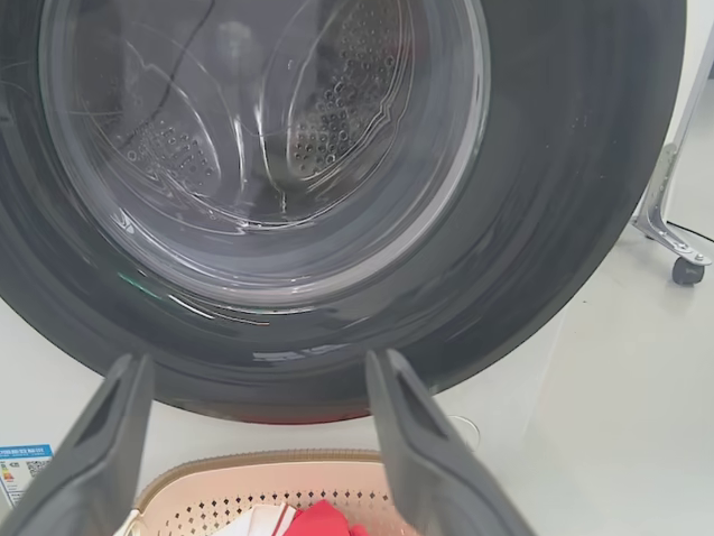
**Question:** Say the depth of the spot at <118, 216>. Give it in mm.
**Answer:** 407 mm

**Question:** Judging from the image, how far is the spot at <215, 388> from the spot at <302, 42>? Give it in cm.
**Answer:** 26.8 cm

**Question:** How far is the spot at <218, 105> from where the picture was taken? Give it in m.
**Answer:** 0.410 m

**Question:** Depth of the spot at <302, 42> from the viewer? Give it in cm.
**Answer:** 39.5 cm

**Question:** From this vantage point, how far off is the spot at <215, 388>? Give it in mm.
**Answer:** 408 mm

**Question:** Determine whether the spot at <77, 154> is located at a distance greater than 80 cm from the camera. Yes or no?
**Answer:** no

